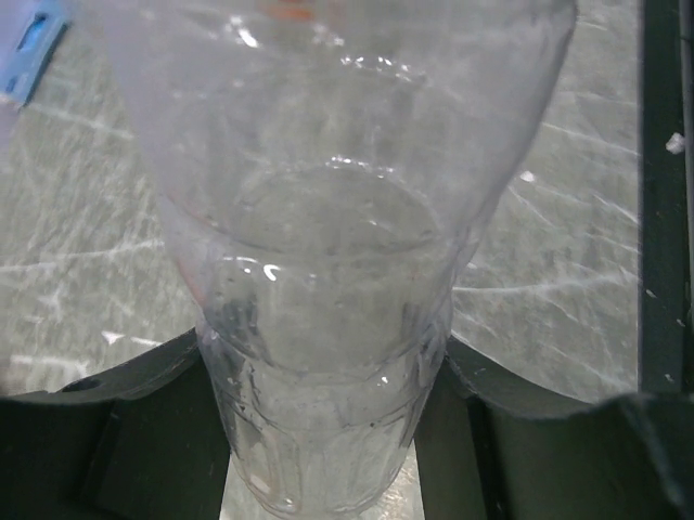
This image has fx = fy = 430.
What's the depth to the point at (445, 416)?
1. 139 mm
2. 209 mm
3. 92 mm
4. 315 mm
3. 92 mm
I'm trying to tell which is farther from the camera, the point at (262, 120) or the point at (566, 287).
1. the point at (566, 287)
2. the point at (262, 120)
2. the point at (262, 120)
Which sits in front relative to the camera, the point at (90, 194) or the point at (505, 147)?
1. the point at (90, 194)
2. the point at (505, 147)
2. the point at (505, 147)
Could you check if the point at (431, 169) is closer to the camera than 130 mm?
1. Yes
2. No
2. No
